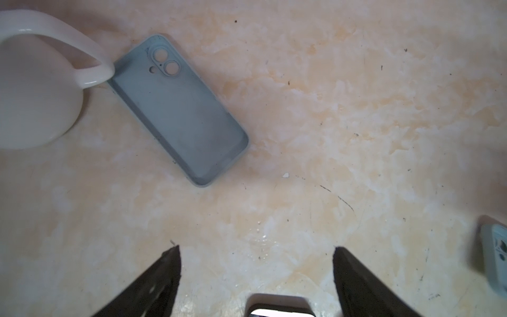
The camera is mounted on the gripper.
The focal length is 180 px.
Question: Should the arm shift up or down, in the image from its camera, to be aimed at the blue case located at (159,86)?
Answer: up

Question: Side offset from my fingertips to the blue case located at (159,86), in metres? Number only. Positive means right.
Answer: -0.102

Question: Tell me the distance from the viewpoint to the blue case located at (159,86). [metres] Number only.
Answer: 0.189

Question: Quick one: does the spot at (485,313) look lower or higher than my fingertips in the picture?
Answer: lower

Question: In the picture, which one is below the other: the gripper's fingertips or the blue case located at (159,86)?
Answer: the gripper's fingertips

